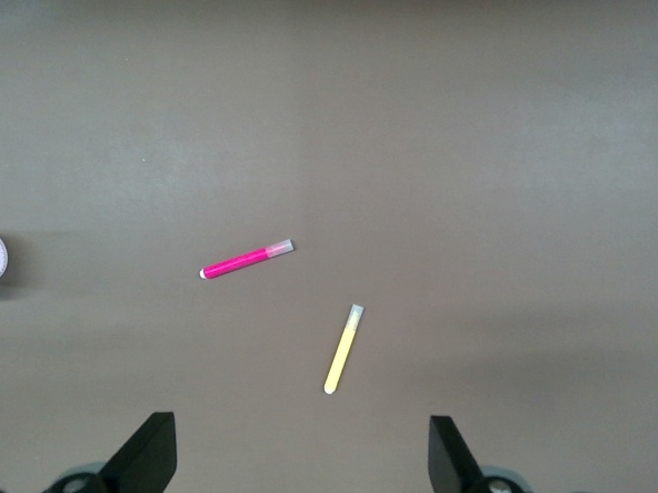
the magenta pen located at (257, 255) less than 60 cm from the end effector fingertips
yes
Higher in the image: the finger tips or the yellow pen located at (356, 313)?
the yellow pen located at (356, 313)
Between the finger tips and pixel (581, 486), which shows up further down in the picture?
pixel (581, 486)
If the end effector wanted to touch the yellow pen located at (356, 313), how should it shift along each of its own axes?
right by 4.4 cm, down by 5.5 cm and forward by 43.5 cm
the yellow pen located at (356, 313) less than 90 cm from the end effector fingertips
yes
